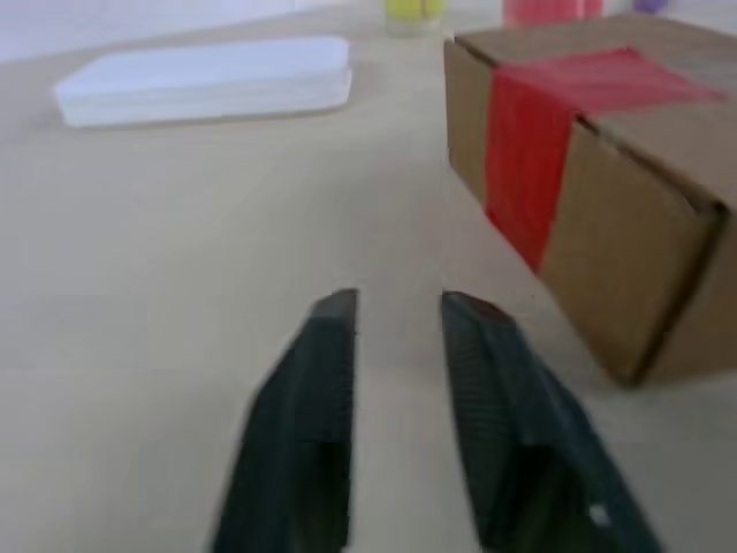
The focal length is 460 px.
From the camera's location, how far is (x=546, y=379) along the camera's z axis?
6.5 centimetres

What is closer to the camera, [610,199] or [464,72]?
[610,199]

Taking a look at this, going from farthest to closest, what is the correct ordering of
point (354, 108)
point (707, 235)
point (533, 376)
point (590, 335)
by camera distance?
point (354, 108)
point (590, 335)
point (707, 235)
point (533, 376)

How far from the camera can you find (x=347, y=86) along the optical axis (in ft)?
1.006

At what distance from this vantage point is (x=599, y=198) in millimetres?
119

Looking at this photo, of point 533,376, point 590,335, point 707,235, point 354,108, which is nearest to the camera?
point 533,376

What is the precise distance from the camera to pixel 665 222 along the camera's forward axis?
9.8 cm

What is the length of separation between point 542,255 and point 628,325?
4.5 centimetres

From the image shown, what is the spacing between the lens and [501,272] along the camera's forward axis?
0.171 m

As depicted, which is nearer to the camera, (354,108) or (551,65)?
(551,65)

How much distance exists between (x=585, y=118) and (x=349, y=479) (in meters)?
0.109

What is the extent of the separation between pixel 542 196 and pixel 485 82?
0.169ft

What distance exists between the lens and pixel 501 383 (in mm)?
65

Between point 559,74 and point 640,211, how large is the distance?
6.7 centimetres

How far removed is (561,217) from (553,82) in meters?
0.043

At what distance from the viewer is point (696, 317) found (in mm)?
106

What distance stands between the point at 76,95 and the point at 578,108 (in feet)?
1.099

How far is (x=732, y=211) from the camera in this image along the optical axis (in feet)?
0.282

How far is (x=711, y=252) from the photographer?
0.305ft

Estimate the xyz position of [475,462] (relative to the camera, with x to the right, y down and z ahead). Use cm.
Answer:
(1.6, 2.8, 7.0)

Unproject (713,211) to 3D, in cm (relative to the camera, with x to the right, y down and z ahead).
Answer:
(6.9, -1.3, 8.9)

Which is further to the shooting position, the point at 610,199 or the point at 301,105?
the point at 301,105

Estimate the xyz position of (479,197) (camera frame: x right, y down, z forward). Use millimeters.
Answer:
(49, -36, 203)
